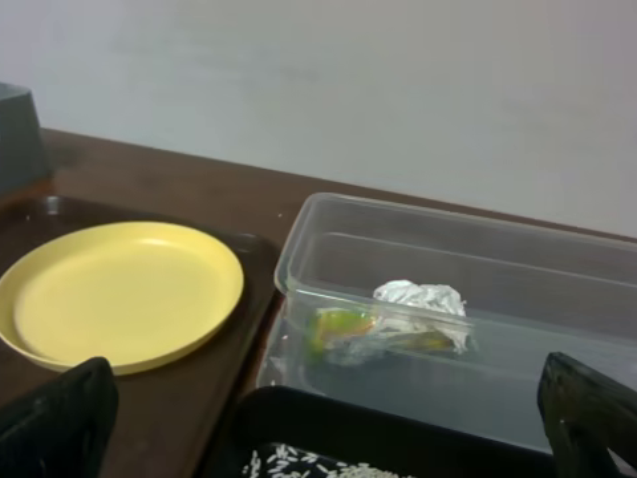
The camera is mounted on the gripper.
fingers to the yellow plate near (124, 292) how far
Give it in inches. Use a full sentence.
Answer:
The distance separating the yellow plate from the fingertips is 12.3 inches.
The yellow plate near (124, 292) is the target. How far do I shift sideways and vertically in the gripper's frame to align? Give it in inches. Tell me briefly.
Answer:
You'd move 6.5 inches left and 4.8 inches down.
